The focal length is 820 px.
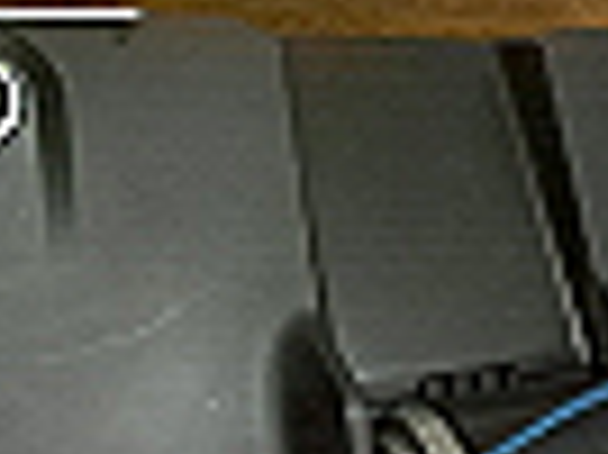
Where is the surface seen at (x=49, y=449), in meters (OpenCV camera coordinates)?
(-0.121, 0.108, 0.418)

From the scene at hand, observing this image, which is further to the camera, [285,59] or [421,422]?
[285,59]

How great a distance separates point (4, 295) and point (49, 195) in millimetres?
55

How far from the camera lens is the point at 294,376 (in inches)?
17.49

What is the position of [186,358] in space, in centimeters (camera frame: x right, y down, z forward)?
(-6.0, 6.8, 44.0)

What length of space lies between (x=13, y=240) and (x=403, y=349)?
22.6 cm

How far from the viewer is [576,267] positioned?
21.04 inches

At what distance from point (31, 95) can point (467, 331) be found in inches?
11.30

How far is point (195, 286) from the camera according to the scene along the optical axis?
45.1 cm

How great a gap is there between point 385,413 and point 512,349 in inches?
5.79

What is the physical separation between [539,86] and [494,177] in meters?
0.07

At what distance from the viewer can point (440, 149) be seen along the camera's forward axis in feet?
1.83

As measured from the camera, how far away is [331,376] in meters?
0.45

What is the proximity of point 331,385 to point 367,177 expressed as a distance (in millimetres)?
149

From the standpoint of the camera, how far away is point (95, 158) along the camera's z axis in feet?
1.50

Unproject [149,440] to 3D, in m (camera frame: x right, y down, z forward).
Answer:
(-0.076, 0.107, 0.426)

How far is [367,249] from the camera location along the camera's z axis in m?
0.52

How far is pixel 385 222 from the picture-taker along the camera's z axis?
0.53 metres

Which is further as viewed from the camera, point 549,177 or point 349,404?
point 549,177

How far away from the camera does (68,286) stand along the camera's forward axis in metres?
0.44

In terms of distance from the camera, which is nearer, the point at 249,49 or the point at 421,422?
the point at 421,422
